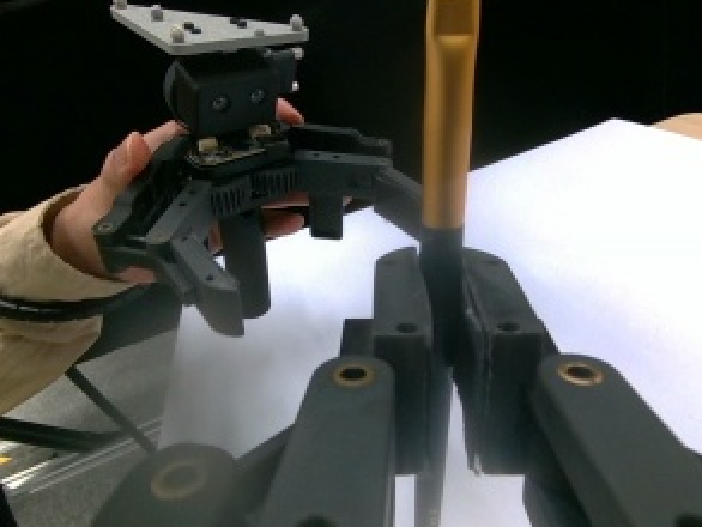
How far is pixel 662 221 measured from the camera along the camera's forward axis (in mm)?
371

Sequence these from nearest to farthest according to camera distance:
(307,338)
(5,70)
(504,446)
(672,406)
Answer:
1. (504,446)
2. (672,406)
3. (307,338)
4. (5,70)

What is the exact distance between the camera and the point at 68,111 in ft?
3.575

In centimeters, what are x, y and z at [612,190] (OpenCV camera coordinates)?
(22.6, -6.3, 43.2)

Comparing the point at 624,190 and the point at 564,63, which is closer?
the point at 624,190

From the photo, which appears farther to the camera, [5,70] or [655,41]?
[655,41]

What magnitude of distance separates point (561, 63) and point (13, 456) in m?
1.928

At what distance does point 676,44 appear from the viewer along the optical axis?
127.5 cm

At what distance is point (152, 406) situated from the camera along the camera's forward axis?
157.2 centimetres

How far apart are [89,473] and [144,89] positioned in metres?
1.039

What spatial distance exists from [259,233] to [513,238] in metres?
0.227

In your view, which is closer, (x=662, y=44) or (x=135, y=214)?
(x=135, y=214)

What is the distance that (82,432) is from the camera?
1581 millimetres

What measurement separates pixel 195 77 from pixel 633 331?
263mm

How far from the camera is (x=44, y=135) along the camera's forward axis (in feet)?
3.585

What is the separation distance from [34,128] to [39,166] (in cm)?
7.7

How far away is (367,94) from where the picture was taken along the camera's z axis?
1.204m

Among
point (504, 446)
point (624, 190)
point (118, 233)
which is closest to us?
point (504, 446)

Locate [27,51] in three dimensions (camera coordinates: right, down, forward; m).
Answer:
(-0.611, -0.403, 1.029)

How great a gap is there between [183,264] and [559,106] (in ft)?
4.779

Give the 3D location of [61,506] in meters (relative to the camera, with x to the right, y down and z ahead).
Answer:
(-0.743, 0.627, 1.401)

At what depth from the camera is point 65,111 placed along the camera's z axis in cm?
108.8

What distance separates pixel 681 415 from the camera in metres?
0.232
